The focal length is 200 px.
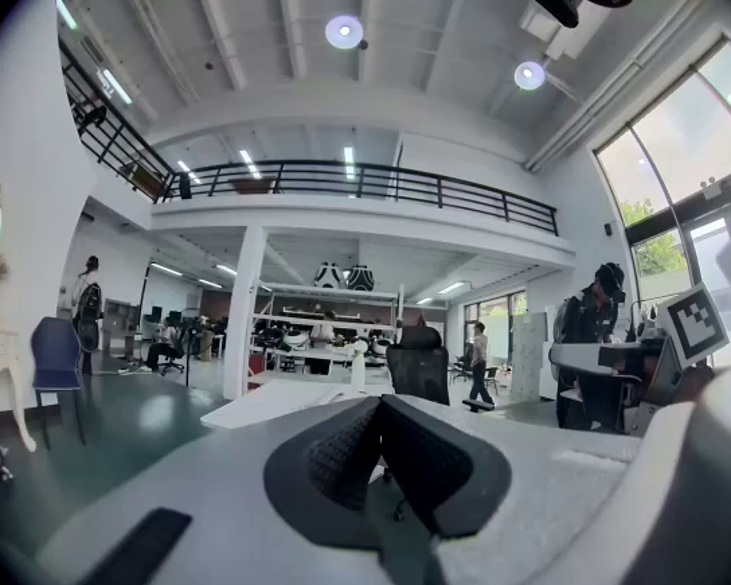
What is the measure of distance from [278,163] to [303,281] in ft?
11.517

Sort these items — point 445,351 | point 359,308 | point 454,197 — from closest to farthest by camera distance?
point 445,351 < point 454,197 < point 359,308

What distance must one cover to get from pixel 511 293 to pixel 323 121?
19.233ft

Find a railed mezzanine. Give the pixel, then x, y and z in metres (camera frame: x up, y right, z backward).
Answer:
(358, 184), at (1.681, -0.132, -2.959)

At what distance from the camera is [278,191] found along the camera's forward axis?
2.981 m

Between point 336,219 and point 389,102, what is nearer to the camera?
point 336,219

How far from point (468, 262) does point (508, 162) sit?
8.895ft

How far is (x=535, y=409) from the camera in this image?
2.318 meters

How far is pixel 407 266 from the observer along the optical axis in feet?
14.229

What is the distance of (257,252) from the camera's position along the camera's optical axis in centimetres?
261.6

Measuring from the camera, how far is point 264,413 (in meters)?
0.665

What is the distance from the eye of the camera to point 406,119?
3187mm

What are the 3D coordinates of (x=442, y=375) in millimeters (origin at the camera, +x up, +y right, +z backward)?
(-624, 568, -1380)

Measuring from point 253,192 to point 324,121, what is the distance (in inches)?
79.89

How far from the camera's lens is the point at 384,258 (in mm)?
3995

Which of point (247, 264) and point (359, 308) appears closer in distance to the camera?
point (247, 264)

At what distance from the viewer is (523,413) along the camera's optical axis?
2.280 metres

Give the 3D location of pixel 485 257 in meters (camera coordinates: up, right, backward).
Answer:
(0.675, 2.291, -3.470)
